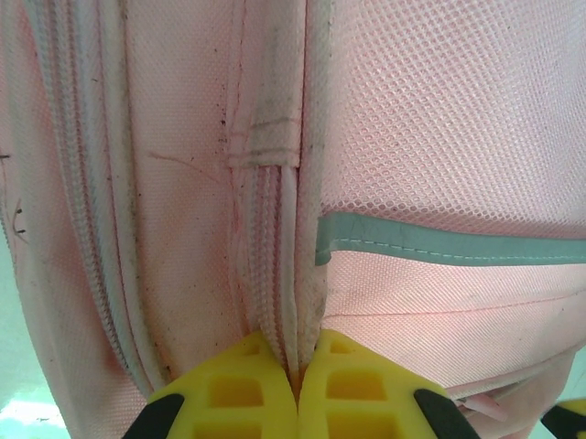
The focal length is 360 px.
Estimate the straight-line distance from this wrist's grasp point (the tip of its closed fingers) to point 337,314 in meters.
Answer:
0.014

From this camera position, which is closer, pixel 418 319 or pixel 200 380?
pixel 200 380

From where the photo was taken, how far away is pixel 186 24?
7.6 cm

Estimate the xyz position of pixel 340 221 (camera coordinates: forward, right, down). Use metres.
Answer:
(0.090, 0.012, 0.001)

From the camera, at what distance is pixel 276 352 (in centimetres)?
8.3

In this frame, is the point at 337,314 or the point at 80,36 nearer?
the point at 80,36

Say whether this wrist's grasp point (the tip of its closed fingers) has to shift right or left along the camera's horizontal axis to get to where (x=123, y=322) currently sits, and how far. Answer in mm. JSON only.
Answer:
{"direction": "left", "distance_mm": 43}

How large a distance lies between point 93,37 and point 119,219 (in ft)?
0.122

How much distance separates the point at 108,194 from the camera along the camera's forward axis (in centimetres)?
7.9

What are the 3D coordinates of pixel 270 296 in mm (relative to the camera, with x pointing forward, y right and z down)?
(76, -5, 16)

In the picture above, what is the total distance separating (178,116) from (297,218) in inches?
1.41

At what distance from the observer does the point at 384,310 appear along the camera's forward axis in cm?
10.2

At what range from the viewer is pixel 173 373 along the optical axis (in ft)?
0.313

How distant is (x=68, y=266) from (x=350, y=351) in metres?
0.068

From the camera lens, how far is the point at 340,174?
0.280 feet

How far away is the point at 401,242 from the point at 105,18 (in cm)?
8.5

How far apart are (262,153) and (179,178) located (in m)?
0.024

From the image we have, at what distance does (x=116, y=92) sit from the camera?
0.074 m

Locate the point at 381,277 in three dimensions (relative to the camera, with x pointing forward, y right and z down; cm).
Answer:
(9.7, 2.4, 1.6)

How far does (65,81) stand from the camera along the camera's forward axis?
2.81 inches

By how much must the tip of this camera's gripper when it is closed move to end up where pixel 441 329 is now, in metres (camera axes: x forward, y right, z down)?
(0.020, 0.045, 0.000)

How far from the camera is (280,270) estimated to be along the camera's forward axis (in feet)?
0.246

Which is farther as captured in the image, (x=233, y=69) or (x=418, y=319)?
(x=418, y=319)

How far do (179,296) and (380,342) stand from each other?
0.192 feet
